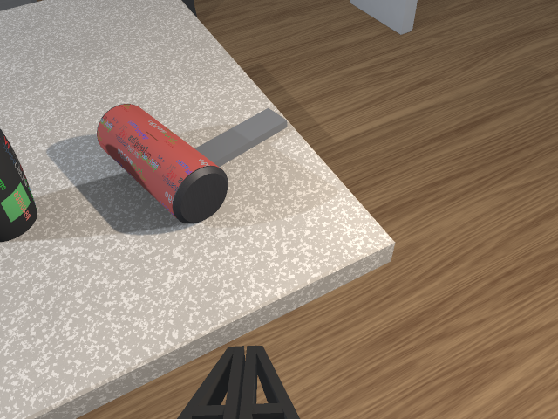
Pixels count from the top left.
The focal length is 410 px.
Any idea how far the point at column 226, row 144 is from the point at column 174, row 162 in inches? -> around 3 inches
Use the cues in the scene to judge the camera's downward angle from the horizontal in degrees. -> around 49 deg
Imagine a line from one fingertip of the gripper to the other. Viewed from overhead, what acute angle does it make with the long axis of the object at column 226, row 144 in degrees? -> around 38 deg
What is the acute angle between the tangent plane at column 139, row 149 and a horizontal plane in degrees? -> around 32 deg
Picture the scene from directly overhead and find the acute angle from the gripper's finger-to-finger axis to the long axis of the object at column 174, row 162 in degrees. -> around 48 deg
